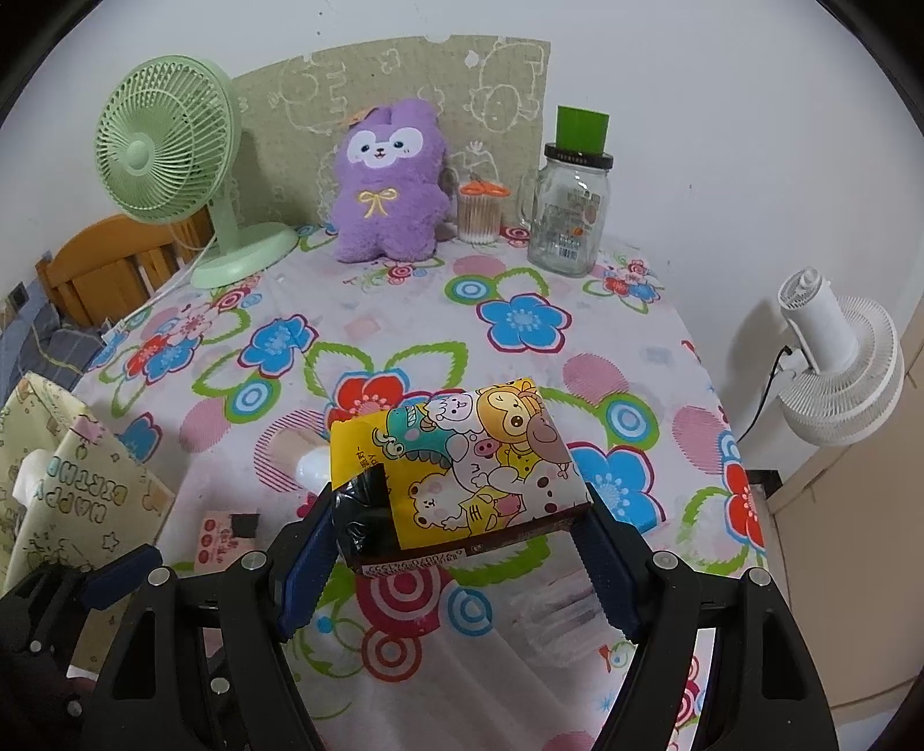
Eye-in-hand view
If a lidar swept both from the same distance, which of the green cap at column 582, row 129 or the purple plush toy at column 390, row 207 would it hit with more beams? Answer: the purple plush toy
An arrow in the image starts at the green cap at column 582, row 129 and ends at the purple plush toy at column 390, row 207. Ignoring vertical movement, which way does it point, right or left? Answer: left
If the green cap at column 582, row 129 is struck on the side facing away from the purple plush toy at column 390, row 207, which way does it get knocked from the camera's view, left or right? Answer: left
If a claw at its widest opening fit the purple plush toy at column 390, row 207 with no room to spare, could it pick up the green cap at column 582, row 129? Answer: yes
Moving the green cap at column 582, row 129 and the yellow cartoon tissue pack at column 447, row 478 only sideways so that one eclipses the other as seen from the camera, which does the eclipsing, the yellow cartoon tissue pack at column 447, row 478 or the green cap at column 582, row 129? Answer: the yellow cartoon tissue pack
